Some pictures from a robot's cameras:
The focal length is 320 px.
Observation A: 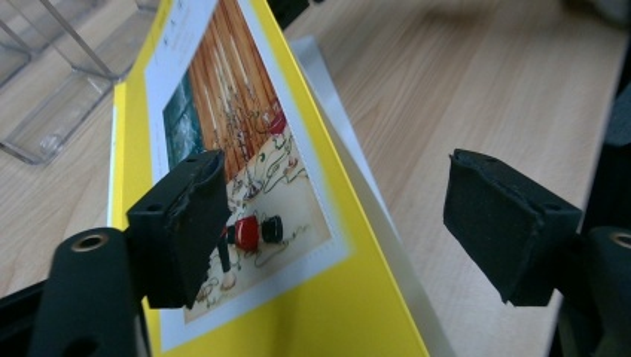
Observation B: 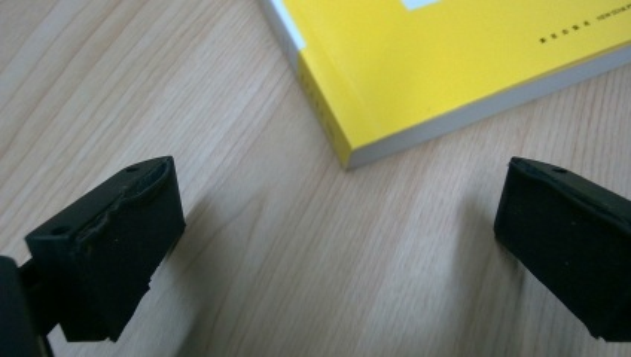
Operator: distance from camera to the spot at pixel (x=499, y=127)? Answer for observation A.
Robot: 19.2 centimeters
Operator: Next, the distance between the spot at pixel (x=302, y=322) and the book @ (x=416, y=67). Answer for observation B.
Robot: 8.1 centimeters
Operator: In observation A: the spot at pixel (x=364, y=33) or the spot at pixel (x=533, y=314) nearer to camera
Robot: the spot at pixel (x=533, y=314)
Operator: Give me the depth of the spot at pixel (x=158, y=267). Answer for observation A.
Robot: 7.2 centimeters
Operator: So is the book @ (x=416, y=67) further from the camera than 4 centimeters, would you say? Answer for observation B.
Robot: yes
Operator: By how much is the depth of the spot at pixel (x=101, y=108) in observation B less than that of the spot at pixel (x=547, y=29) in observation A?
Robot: 11.5 centimeters
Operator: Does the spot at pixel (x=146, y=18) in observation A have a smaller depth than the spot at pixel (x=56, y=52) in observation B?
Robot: no
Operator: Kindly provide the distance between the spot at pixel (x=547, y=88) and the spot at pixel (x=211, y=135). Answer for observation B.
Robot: 11.6 centimeters
